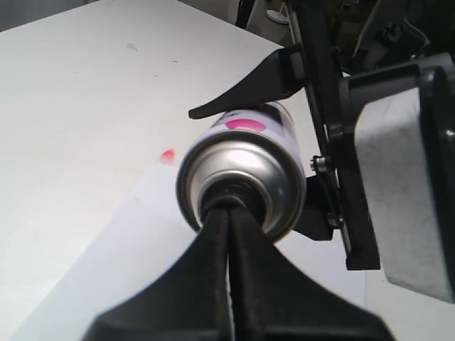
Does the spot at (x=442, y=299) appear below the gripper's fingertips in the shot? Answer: yes
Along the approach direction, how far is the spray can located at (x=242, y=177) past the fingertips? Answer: 0.024m
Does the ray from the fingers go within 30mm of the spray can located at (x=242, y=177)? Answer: yes
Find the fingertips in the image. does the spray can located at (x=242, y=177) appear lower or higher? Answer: higher
